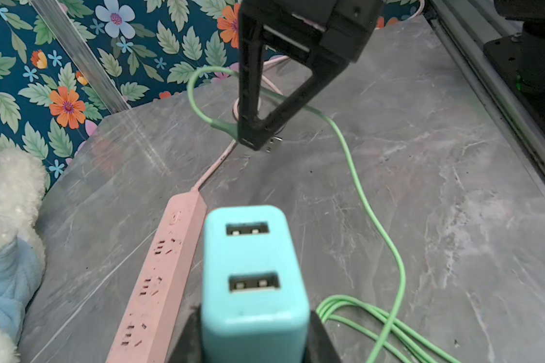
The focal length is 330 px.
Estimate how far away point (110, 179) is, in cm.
57.1
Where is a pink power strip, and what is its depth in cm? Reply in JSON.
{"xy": [137, 353], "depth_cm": 27.8}
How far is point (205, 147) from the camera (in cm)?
53.4
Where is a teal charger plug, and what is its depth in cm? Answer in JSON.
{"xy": [254, 296], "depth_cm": 7.4}
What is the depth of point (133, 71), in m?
0.753
